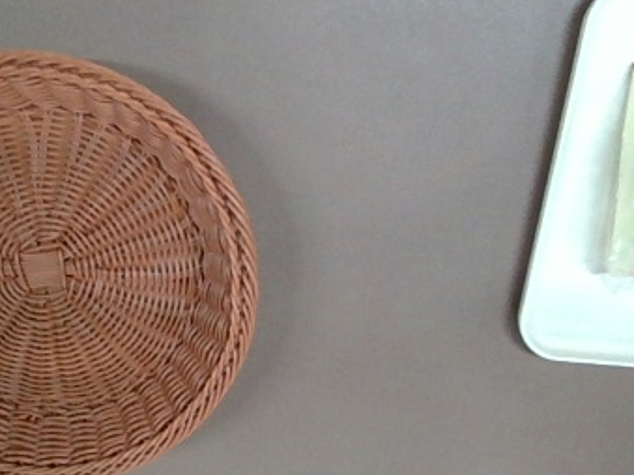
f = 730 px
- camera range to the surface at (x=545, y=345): 21.8 in
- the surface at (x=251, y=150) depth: 19.4 in
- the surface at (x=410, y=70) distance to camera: 19.5 in
